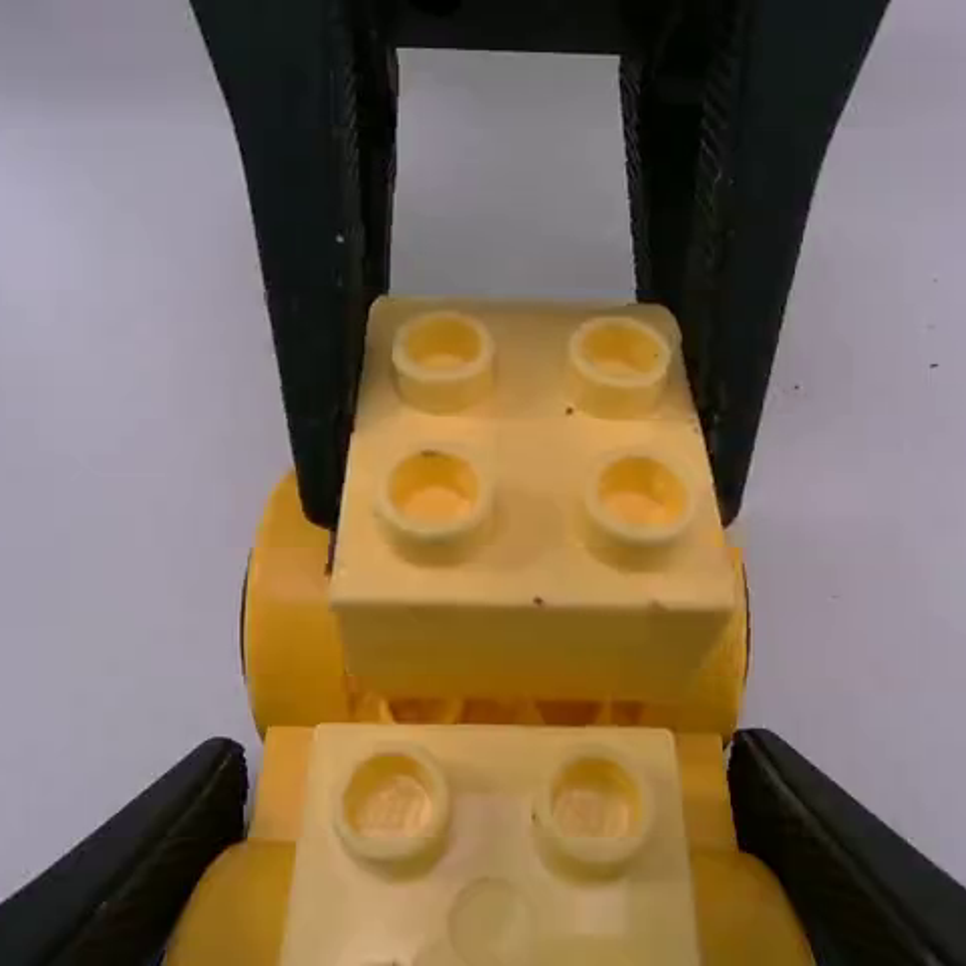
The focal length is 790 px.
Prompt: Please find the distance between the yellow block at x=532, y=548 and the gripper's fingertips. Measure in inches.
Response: 1.7 inches.

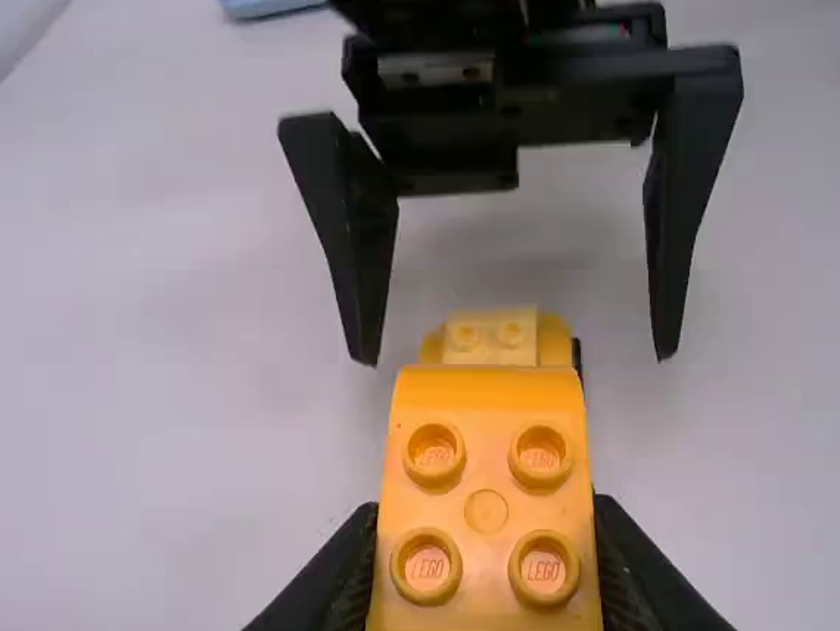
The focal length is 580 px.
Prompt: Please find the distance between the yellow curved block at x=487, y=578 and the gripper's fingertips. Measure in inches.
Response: 0.6 inches.

